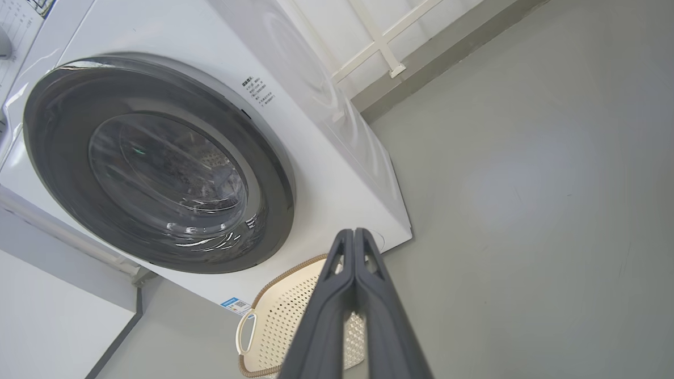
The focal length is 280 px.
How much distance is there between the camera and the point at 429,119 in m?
0.94

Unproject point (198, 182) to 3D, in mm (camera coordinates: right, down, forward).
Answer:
(-282, -15, 574)

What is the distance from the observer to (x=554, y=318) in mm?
376

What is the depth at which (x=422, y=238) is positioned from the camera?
0.63 meters

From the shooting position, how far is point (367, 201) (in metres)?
0.55

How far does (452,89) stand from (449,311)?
2.580 ft

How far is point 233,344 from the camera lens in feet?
2.74

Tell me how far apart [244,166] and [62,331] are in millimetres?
1679

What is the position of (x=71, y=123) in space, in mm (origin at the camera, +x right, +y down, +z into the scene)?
(-413, -103, 430)

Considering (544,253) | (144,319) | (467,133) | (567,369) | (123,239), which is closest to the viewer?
(567,369)

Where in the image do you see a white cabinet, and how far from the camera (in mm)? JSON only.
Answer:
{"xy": [39, 306], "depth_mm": 1299}

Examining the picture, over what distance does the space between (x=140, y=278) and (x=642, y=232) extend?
226.6 centimetres

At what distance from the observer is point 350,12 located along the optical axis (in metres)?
1.05

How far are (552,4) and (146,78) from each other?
4.087 ft

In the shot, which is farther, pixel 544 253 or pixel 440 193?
pixel 440 193

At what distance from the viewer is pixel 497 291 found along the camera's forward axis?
44.9cm

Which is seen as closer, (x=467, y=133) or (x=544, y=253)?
(x=544, y=253)

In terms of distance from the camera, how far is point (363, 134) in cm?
70.7
